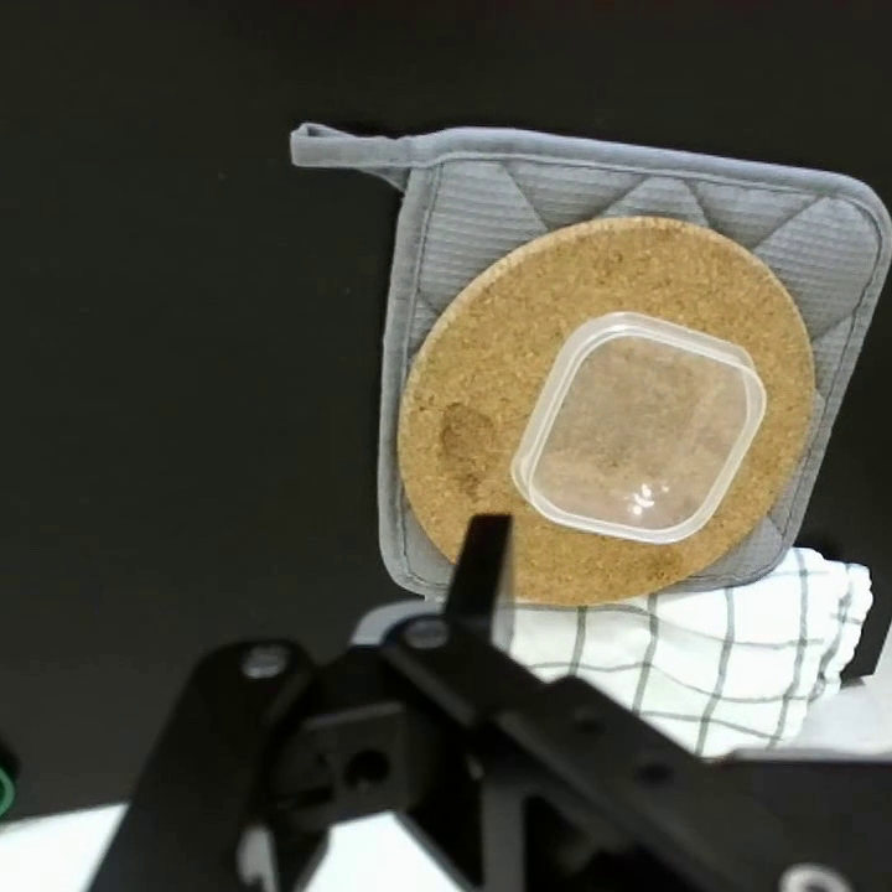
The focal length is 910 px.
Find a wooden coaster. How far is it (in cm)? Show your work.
Location: (643, 264)
Edges: (412, 507), (798, 314)
Span in pixels = √((798 − 412)² + (507 − 314)²) = 432 px
True span ≈ 17.9 cm
Distance = focal length × true span / span in pixels = 910 × 17.9 / 432 = 37.7 cm
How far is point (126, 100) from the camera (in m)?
0.29
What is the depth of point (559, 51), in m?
0.32
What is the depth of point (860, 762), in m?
0.10
